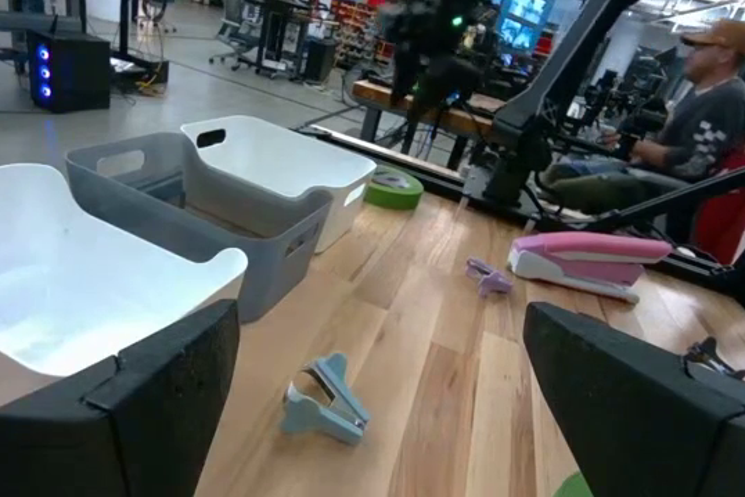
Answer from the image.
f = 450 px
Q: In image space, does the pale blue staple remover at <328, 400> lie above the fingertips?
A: No.
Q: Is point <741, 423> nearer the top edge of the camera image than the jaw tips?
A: No.
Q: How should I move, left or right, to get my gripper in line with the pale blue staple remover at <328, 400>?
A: Left!
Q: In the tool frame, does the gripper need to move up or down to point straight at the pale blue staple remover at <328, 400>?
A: Down.
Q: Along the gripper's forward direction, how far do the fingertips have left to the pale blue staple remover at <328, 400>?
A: 14.2 centimeters.
